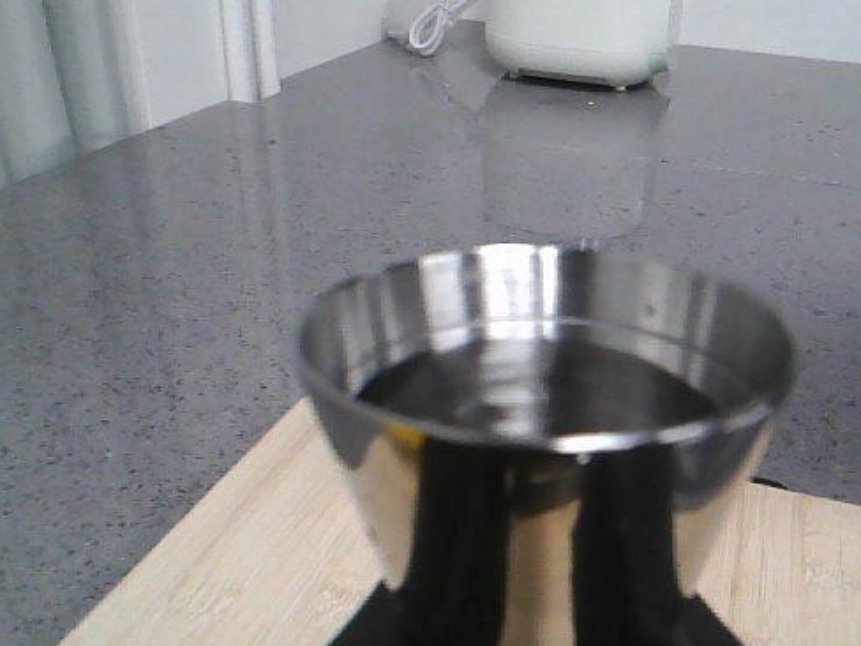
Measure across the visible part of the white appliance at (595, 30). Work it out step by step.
Actual span ≈ 21.0 cm
Edges: (486, 30), (676, 30)
Span in the image = 676 − 486 = 190 px
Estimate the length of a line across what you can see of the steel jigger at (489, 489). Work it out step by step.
Actual span ≈ 4.0 cm
Edges: (317, 408), (695, 586)
Span in the image = √((695 − 317)² + (586 − 408)²) = 418 px
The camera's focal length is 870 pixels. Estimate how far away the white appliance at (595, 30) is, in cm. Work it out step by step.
Distance = focal length × actual span ÷ span in the image = 870 × 21.0 ÷ 190 = 96.2 cm
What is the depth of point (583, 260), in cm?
10.3
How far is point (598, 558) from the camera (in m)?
0.071
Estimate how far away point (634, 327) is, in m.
0.102
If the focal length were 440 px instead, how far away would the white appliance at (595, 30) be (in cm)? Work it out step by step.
Distance = focal length × actual span ÷ span in the image = 440 × 21.0 ÷ 190 = 48.6 cm
